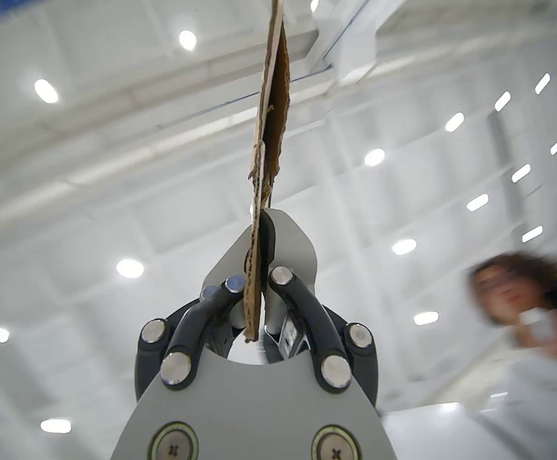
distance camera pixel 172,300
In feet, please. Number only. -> 10.0
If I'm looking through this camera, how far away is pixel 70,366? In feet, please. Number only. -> 9.2
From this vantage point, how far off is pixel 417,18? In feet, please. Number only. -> 9.1
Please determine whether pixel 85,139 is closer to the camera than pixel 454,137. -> yes
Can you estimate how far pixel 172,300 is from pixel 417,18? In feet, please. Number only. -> 17.8
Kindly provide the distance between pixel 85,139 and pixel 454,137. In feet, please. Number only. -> 18.0
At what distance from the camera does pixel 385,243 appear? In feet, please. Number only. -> 11.4
